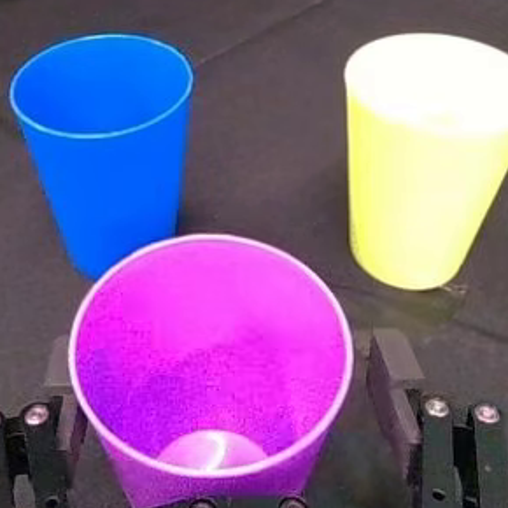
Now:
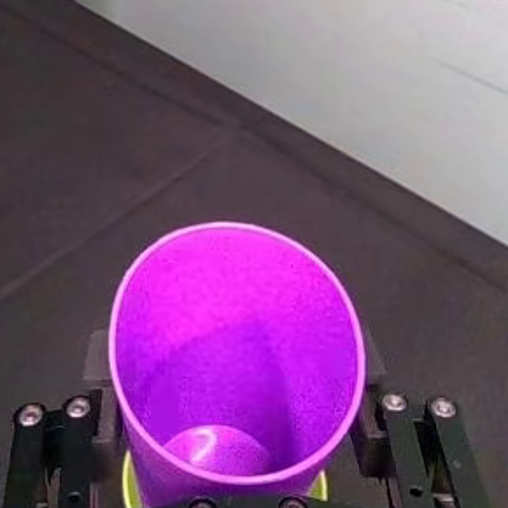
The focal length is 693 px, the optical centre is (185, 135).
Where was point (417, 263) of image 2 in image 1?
out of view
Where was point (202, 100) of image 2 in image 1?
out of view
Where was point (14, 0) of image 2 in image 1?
out of view
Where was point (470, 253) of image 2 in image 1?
out of view
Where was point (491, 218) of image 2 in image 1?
out of view
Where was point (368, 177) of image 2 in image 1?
out of view
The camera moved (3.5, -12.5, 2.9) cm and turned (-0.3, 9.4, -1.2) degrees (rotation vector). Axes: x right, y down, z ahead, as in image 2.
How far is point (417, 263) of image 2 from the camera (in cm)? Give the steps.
Same point in image 1: out of view, so can't triangulate
Estimated depth ≈ 40.5 cm
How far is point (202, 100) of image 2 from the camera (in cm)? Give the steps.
Same point in image 1: out of view, so can't triangulate
Estimated depth ≈ 51.4 cm
